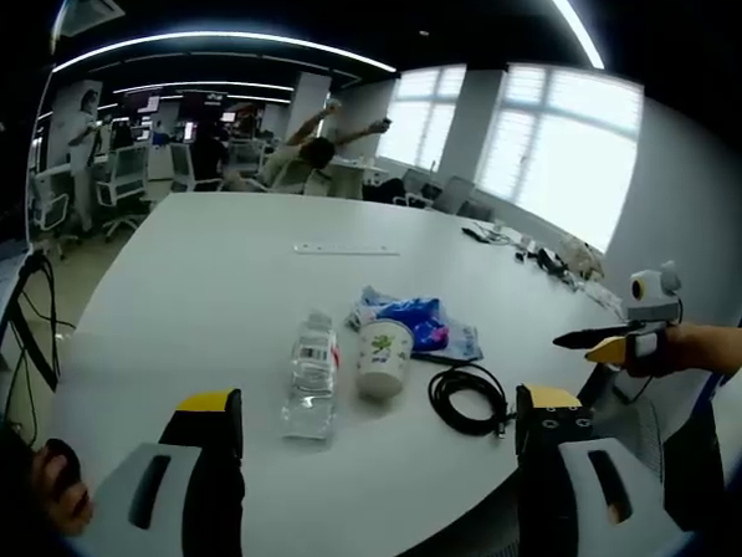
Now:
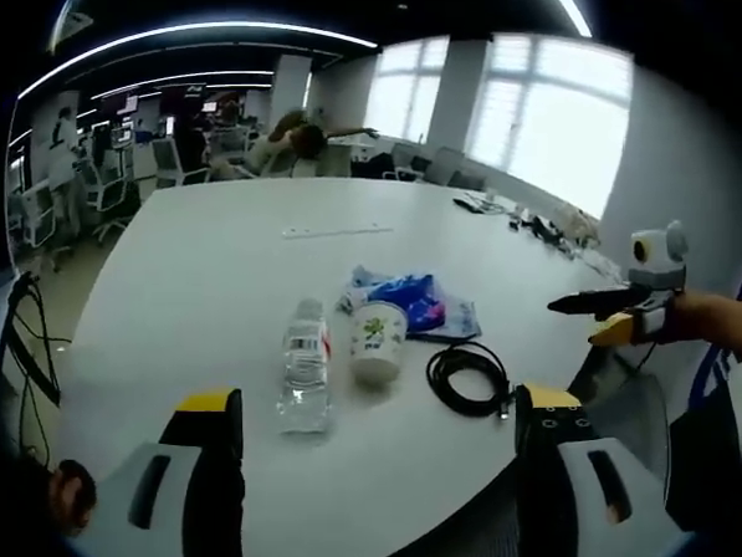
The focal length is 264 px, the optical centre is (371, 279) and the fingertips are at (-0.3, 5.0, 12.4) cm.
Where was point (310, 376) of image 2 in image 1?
[318, 383]
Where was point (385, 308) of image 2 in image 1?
[393, 327]
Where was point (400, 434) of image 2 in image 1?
[400, 447]
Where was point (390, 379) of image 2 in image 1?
[393, 394]
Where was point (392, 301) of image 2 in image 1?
[399, 320]
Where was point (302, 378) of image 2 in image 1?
[311, 385]
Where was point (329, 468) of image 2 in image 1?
[330, 474]
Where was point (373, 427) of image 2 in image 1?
[375, 438]
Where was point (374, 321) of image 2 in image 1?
[382, 337]
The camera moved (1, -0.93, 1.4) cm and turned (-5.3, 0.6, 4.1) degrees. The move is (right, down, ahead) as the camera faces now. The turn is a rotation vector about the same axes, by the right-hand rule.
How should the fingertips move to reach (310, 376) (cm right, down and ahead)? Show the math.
Same point in image 1: (318, 383)
Lens distortion: too large to triangulate
Depth by eye: about 25.0 cm
Right of the camera: about -6.3 cm
Down from the camera: about 9.8 cm
Offset = (right, down, depth) - fingertips = (-6.3, 9.8, 25.0) - (-0.3, 5.0, 12.4) = (-6.0, 4.8, 12.6) cm
Between the fingers? no
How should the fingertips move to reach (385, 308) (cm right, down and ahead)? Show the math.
Same point in image 1: (393, 327)
Lens distortion: small
Without the rotation = (393, 327) rotated by (5.3, -0.6, -4.1) degrees = (392, 301)
Parallax in x = 392 - 385 = 7 px, too small to triangulate
Depth by eye: about 31.6 cm
Right of the camera = (x - centre x) * depth / focal length = (385 - 371) * 31.6 / 264 = 1.7 cm
Down from the camera = (y - centre y) * depth / focal length = (308 - 279) * 31.6 / 264 = 3.5 cm
Offset = (right, down, depth) - fingertips = (1.7, 3.5, 31.6) - (-0.3, 5.0, 12.4) = (2.0, -1.5, 19.2) cm
Between the fingers? no
